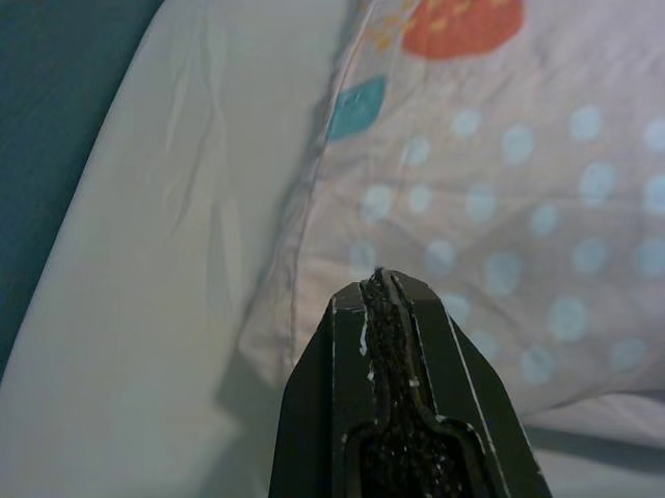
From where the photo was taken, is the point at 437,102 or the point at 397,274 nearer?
the point at 397,274

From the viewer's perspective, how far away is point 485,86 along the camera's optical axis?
0.17m

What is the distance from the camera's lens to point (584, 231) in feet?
0.47

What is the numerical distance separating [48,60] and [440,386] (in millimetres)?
340

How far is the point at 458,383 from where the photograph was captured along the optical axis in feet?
0.22

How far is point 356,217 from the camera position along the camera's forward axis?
6.45 inches

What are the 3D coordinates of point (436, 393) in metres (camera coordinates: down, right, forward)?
(0.022, 0.014, 0.064)

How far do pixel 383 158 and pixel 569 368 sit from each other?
0.10 m

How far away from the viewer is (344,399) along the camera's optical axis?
0.06m

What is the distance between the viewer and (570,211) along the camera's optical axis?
0.14 meters

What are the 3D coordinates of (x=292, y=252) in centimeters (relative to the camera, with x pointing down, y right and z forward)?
(0.1, -2.1, 17.1)

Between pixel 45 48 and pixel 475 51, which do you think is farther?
pixel 45 48

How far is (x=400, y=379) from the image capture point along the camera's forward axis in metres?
0.07

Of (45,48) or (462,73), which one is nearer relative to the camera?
(462,73)

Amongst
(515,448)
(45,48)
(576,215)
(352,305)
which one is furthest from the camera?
(45,48)

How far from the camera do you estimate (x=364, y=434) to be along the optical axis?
0.197ft

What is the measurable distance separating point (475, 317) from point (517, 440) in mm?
95

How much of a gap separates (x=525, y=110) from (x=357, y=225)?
0.250 ft

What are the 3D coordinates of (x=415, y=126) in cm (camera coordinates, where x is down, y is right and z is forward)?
(-5.1, 2.9, 17.3)

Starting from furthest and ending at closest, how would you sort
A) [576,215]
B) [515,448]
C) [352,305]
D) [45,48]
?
[45,48]
[576,215]
[352,305]
[515,448]

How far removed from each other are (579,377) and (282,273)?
114 millimetres

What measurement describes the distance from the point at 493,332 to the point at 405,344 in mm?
88

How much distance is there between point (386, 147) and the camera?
172 mm
